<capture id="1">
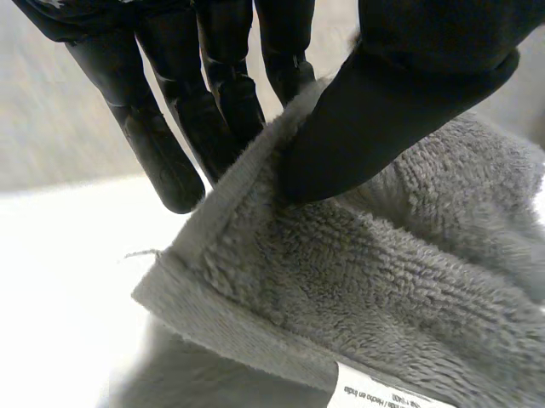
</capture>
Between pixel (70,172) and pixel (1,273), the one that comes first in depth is pixel (1,273).
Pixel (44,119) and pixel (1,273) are 35.3 cm apart.
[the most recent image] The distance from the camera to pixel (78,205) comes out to 56.1 cm.
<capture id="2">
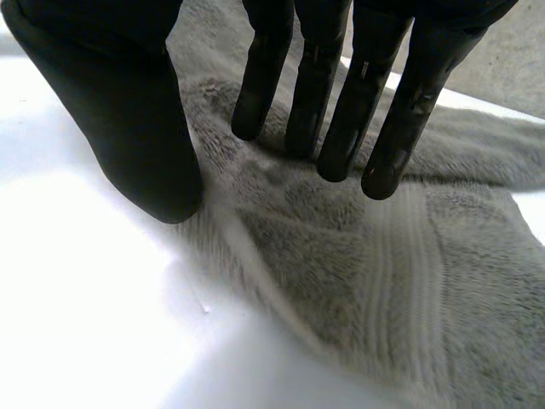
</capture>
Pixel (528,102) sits 52.6 cm from the camera.
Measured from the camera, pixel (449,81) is 58.8 cm away.
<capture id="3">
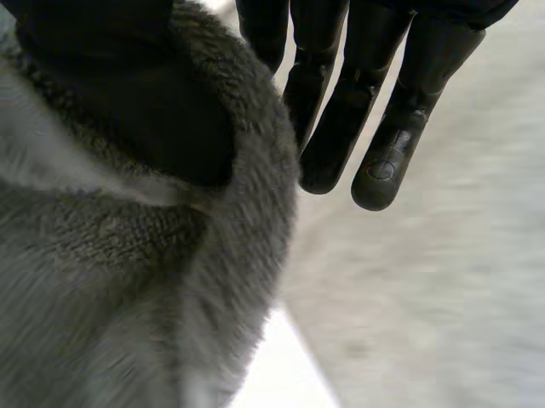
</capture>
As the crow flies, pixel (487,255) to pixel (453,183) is 11.6 cm.
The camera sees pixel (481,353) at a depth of 44.0 cm.
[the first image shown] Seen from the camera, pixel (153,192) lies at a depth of 60.4 cm.
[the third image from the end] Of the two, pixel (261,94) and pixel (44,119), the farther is pixel (261,94).
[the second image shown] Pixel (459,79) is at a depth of 57.7 cm.
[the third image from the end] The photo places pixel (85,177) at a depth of 65.3 cm.
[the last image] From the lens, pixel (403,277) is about 50.4 cm away.
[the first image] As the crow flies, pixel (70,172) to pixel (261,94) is 41.8 cm.
